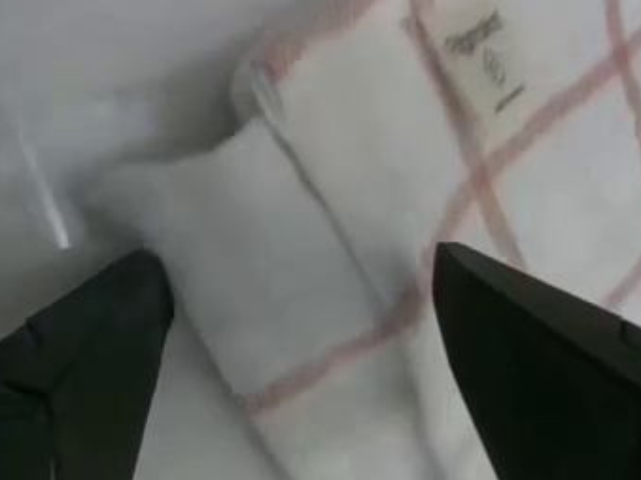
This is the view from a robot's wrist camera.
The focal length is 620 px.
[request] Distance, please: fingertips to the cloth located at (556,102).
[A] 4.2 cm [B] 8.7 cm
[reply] B
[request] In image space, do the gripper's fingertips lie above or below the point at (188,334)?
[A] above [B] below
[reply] A
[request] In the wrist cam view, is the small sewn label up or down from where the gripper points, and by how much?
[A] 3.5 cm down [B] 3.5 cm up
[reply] B
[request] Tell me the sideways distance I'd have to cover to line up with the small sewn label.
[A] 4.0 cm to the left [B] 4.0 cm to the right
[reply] B
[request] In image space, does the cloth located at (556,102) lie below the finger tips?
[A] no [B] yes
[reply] A
